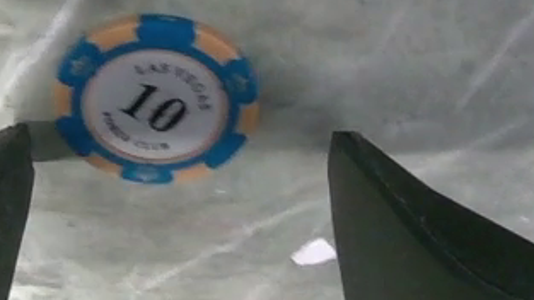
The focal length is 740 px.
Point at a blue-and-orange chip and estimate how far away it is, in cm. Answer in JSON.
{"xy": [157, 98], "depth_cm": 14.6}
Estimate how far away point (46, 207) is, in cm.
16.3
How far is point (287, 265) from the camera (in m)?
0.17
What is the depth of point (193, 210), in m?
0.16
